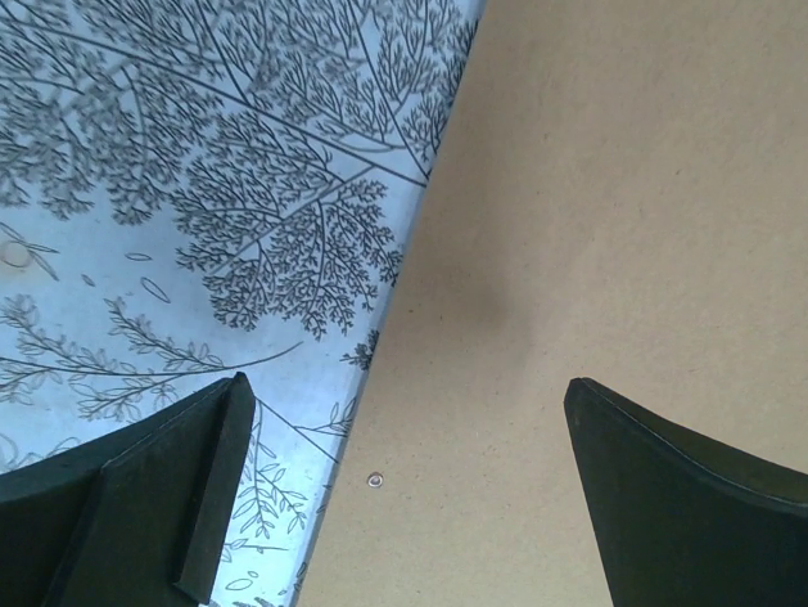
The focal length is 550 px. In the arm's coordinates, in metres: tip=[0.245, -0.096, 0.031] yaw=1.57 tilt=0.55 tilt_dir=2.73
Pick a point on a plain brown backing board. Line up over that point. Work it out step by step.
Plain brown backing board: at (684, 243)
Where the gripper would land: (393, 352)
Gap right in the image ≈ 0.094 m
Gap up in the image ≈ 0.029 m
Image right, in the arm's axes = (cos(yaw), sin(yaw)) = (cos(1.57), sin(1.57)) = (0.001, 1.000)
Image up, in the arm's axes = (-sin(yaw), cos(yaw)) = (-1.000, 0.001)
Move = gap right × image right + gap up × image up = 0.094 × (0.001, 1.000) + 0.029 × (-1.000, 0.001) = (-0.029, 0.094) m
Target = tip + move = (0.245, -0.096) + (-0.029, 0.094) = (0.216, -0.002) m
Distance to move = √((-0.029)² + 0.094²) = 0.098 m
Already lined up (within 0.02 m)? 0.098 ≥ 0.02, so no
